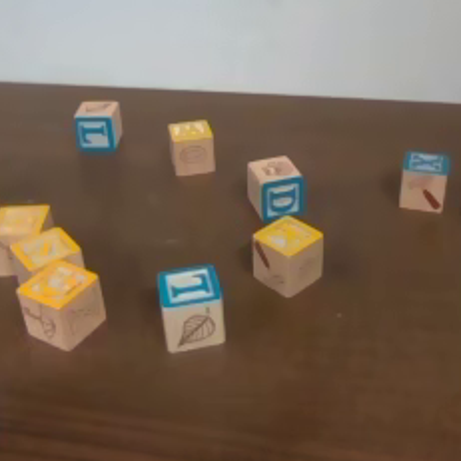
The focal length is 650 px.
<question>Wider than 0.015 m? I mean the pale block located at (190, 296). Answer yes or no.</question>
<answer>yes</answer>
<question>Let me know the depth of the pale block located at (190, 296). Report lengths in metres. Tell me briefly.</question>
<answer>The range from the camera to the pale block located at (190, 296) is 0.325 m.</answer>
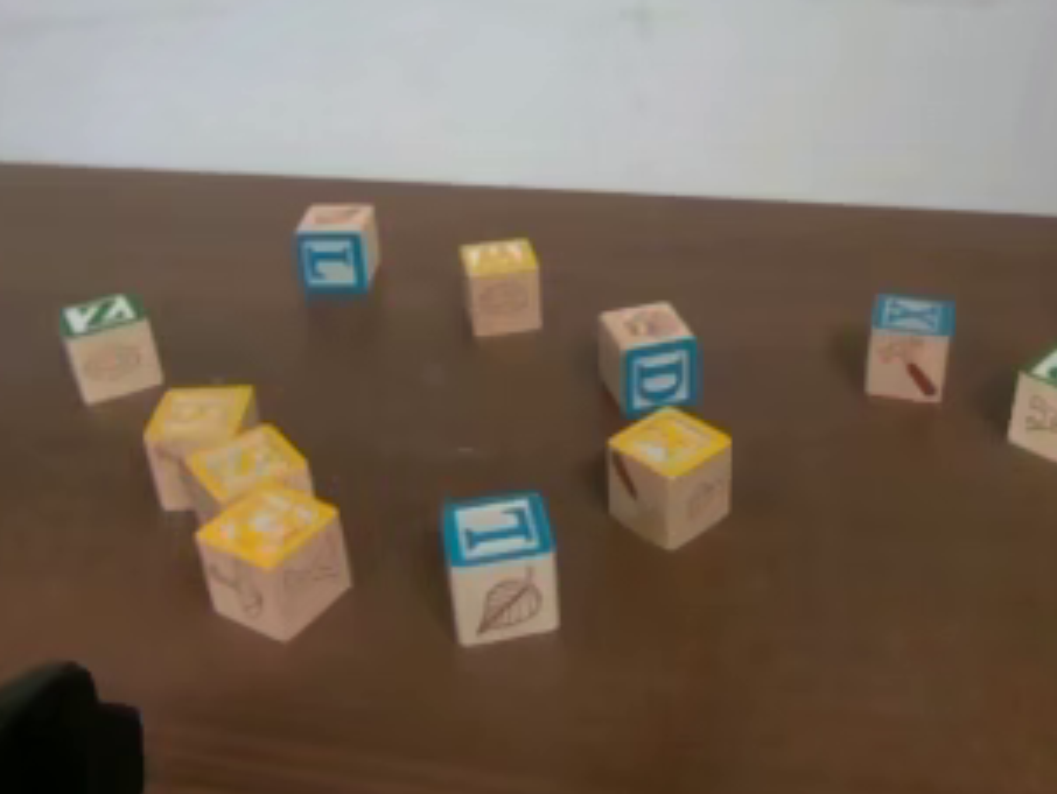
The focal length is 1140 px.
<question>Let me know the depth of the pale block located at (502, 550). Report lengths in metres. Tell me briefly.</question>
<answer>The range from the camera to the pale block located at (502, 550) is 0.325 m.</answer>
